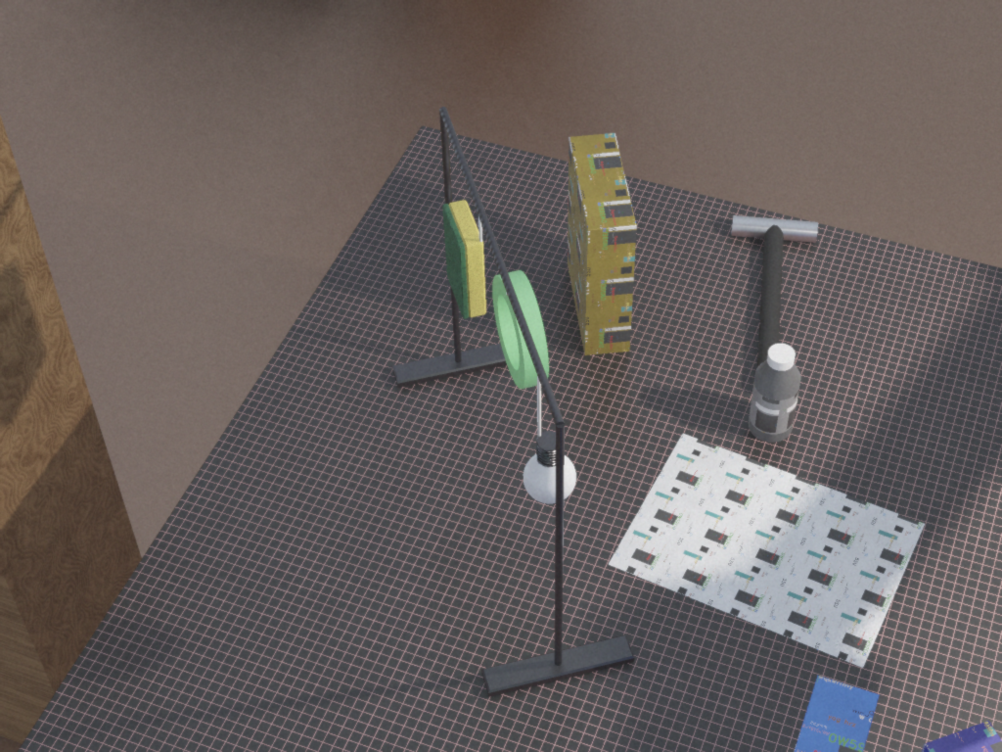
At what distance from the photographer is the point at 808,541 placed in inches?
73.62

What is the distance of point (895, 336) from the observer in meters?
2.07

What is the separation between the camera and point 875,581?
1.83 meters

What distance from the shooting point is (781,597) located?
182.2 centimetres

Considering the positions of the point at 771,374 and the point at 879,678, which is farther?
the point at 771,374

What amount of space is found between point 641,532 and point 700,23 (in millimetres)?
2080

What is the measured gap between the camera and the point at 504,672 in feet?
5.75

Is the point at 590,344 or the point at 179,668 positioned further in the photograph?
the point at 590,344

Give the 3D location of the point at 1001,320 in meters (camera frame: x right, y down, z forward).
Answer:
(0.628, -0.069, 2.086)

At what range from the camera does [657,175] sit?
132.92 inches

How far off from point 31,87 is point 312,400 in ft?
6.18

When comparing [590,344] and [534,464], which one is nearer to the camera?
[534,464]

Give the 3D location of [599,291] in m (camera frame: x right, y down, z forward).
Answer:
(0.117, -0.101, 1.978)

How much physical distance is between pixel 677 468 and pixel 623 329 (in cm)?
19.7

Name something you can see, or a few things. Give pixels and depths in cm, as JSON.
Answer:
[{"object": "bottle", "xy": [775, 395], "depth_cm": 190.2}]

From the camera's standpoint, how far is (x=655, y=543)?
1.87 meters

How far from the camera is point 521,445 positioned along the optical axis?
6.467 ft

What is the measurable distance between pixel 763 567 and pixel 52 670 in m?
1.06
